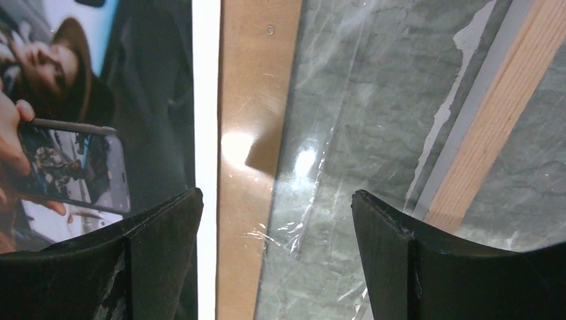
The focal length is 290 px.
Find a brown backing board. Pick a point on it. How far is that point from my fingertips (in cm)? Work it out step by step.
Where the fingertips would meet: at (276, 195), depth ≈ 14.9 cm
Brown backing board: at (541, 33), depth ≈ 11.5 cm
Ahead = object depth - fingertip depth = 11.5 - 14.9 = -3.4 cm
Right of the fingertips ≈ 10.7 cm
Down from the fingertips ≈ -6.9 cm
Total distance = √(ahead² + right² + down²) = √((-3.4)² + 10.7² + (-6.9)²) = 13.2 cm
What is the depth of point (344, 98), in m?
0.147
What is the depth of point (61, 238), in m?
0.261
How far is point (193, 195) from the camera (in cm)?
13.6
